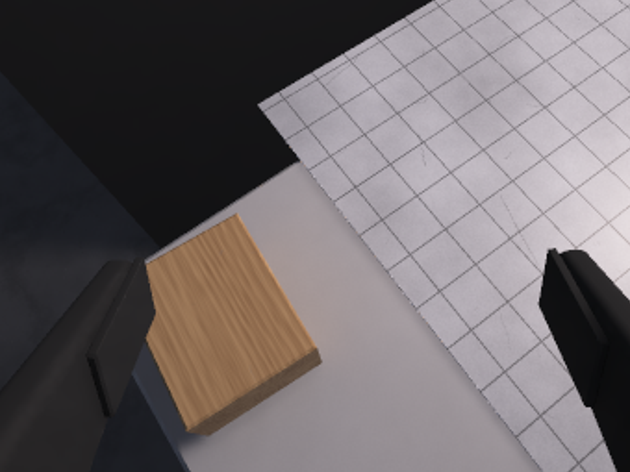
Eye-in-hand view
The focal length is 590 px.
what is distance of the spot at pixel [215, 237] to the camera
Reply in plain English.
The depth of the spot at pixel [215, 237] is 22.3 cm.

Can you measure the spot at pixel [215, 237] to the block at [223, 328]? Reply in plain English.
In the real scene, the spot at pixel [215, 237] and the block at [223, 328] are separated by 3.4 cm, point to point.

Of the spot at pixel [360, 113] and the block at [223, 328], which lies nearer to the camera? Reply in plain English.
Between the spot at pixel [360, 113] and the block at [223, 328], the lens is nearest to the block at [223, 328].

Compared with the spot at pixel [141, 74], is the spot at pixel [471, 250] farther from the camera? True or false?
false

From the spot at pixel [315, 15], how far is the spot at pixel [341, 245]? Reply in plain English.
The spot at pixel [315, 15] and the spot at pixel [341, 245] sit about 49.9 cm from each other.

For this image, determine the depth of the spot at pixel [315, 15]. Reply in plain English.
The range from the camera to the spot at pixel [315, 15] is 67.8 cm.

